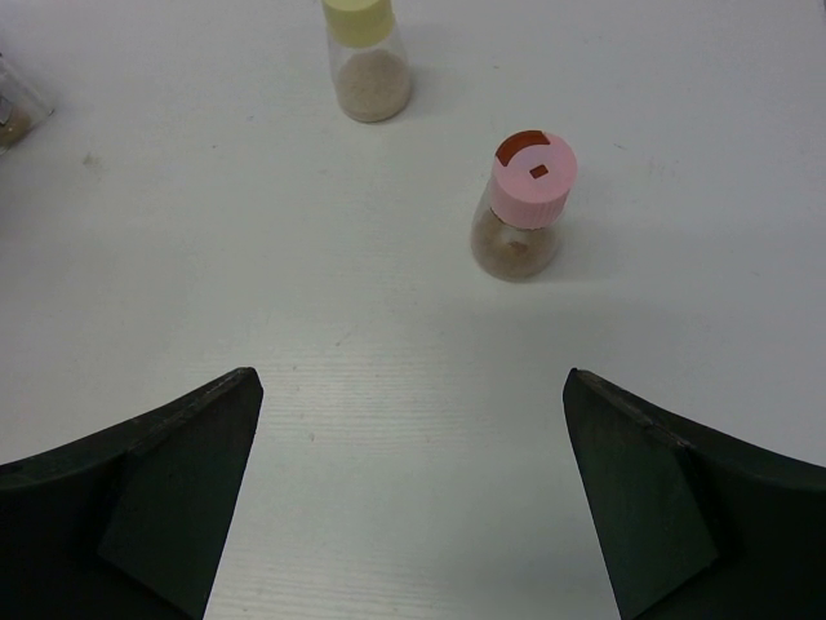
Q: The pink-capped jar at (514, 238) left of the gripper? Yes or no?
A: No
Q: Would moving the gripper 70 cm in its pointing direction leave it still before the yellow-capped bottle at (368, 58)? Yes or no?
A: No
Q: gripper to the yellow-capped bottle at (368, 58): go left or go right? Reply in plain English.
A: The lateral correction needed for the yellow-capped bottle at (368, 58) is to the left.
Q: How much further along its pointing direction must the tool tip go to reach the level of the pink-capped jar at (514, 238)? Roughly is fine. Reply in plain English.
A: The approach-axis offset between the TCP and the pink-capped jar at (514, 238) is 6 in.
